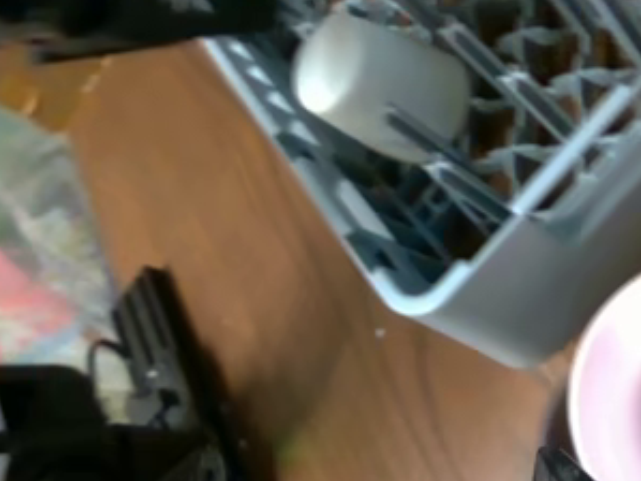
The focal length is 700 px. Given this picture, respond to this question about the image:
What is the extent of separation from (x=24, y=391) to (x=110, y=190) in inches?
14.06

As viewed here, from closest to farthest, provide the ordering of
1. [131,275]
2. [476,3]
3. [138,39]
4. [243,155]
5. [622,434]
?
[138,39] → [622,434] → [476,3] → [243,155] → [131,275]

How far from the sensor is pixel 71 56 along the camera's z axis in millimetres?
299

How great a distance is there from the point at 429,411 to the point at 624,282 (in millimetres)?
132

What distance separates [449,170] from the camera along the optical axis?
0.387m

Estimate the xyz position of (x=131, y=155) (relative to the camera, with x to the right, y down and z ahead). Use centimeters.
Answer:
(-19.4, -8.8, 73.9)

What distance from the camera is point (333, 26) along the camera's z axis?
1.270 ft

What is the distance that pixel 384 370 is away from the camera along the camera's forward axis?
42.8cm

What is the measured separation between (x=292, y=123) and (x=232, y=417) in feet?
0.718

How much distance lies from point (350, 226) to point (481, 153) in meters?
0.113

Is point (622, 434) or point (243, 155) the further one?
point (243, 155)

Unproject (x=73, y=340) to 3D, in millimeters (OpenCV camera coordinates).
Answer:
(-387, 158, 1128)

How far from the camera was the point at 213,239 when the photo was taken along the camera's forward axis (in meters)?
0.594

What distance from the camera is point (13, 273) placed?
1.027 metres

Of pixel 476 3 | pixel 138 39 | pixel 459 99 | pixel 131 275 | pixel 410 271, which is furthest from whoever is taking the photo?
pixel 131 275

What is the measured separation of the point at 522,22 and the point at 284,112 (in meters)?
0.158

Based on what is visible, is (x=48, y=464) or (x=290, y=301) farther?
(x=290, y=301)

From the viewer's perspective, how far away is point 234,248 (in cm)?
56.9

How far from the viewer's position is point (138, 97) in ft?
2.521

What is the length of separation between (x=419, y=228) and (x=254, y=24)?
0.173 metres

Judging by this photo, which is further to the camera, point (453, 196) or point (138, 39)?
point (453, 196)

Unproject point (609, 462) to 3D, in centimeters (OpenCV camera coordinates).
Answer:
(12.3, 9.4, 28.4)

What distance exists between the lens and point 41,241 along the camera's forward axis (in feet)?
3.345
